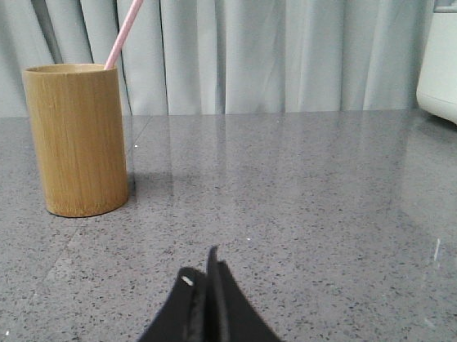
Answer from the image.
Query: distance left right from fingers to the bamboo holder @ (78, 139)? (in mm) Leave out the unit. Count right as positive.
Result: -106
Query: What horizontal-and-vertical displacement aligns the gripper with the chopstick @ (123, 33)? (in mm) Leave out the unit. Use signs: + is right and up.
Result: -72, 72
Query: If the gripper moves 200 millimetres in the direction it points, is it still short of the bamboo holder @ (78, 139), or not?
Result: Yes
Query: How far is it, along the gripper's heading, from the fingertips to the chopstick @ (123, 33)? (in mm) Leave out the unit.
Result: 294
